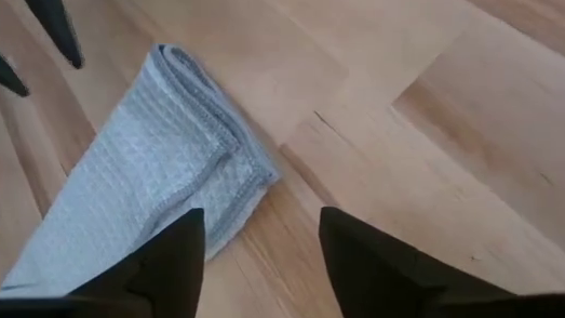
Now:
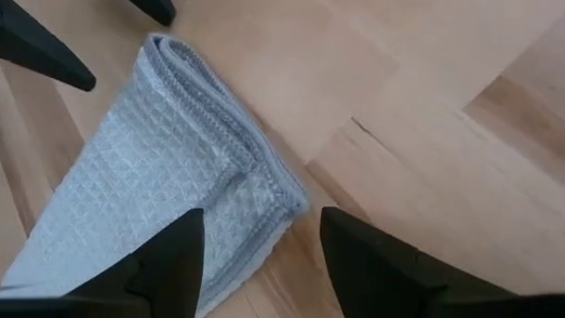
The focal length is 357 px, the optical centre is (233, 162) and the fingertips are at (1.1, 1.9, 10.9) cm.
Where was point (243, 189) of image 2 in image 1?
[229, 166]
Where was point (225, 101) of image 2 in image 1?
[216, 97]
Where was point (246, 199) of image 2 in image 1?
[231, 173]
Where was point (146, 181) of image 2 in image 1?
[151, 162]
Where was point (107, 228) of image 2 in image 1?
[117, 203]
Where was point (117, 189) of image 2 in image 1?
[125, 170]
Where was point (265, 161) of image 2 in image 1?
[246, 144]
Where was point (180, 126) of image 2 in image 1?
[180, 117]
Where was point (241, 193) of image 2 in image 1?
[228, 169]
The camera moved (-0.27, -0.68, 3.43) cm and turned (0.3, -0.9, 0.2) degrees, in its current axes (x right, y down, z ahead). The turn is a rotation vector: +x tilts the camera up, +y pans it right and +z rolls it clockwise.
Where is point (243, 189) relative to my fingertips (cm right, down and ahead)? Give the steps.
Same point in image 1: (229, 166)
Lens distortion: small
With the camera's turn undone = (229, 166) rotated by (-0.3, 0.9, -0.2) degrees = (235, 168)
Disparity in y = 168 - 189 = -21 px
Pixels from centre = 168 - 162 = 6 px
Depth = (focal length * move down - pixels from centre * move ahead) / disparity = (357 * (-0.68) - 6 * 3.43) / (-21) = (-242.76 - 20.58) / (-21) = -263.34 / (-21) = 12.5 cm
Right of the camera = (x - centre x) * depth / focal length = (243 - 233) * 12.5 / 357 = 0.4 cm
Down from the camera = (y - centre y) * depth / focal length = (189 - 162) * 12.5 / 357 = 0.9 cm
From the fingertips = (right, down, depth) - fingertips = (0.4, 0.9, 12.5) - (1.1, 1.9, 10.9) = (-0.7, -1.0, 1.6) cm
Between the fingers? no
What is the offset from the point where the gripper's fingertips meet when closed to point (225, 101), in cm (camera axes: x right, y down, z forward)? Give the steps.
Same point in image 1: (216, 97)
Lens distortion: small
With the camera's turn undone = (216, 97) rotated by (-0.3, 0.9, -0.2) degrees = (221, 99)
Disparity in x = 221 - 225 = -4 px, too small to triangulate
Depth by eye ≈ 13.7 cm
Right of the camera = (x - centre x) * depth / focal length = (225 - 233) * 13.7 / 357 = -0.3 cm
Down from the camera = (y - centre y) * depth / focal length = (101 - 162) * 13.7 / 357 = -2.3 cm
From the fingertips = (right, down, depth) - fingertips = (-0.3, -2.3, 13.7) - (1.1, 1.9, 10.9) = (-1.4, -4.2, 2.8) cm
Between the fingers? no
